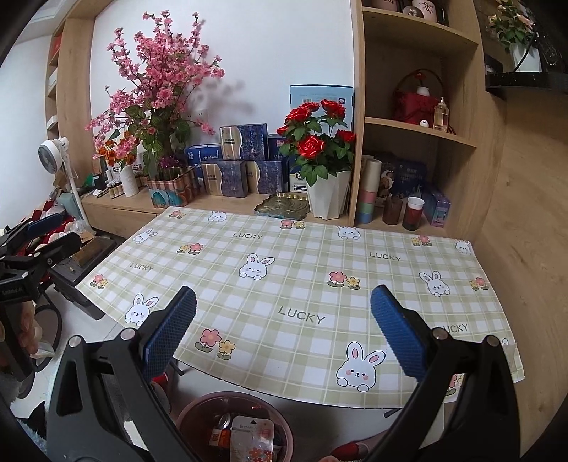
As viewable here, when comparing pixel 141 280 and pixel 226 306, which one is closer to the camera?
pixel 226 306

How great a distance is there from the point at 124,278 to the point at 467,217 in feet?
3.722

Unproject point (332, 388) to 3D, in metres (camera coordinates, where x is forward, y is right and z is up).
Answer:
(0.277, 0.078, -0.261)

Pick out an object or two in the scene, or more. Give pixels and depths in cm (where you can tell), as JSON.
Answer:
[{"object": "red basket", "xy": [415, 103], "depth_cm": 62.3}, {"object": "brown bin", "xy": [234, 426]}, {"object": "green tray", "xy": [284, 207], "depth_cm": 89.7}, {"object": "small white fan", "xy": [53, 153]}, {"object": "table", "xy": [355, 395], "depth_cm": 26.2}]

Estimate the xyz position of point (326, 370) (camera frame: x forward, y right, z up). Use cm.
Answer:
(30.9, 7.1, -24.2)

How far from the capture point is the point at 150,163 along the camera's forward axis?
42.97 inches

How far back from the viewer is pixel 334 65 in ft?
2.535

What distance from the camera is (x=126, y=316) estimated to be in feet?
1.245

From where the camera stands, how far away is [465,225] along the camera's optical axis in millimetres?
600

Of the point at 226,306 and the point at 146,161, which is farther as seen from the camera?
the point at 146,161

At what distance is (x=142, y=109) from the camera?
883mm

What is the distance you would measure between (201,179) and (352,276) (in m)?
0.896

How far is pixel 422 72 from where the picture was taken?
0.598 m

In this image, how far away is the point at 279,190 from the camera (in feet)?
3.274

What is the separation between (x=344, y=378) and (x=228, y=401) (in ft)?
1.002

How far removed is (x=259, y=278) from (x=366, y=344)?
0.287 metres

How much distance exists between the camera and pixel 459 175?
0.604 m

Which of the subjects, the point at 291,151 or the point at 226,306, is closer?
the point at 226,306
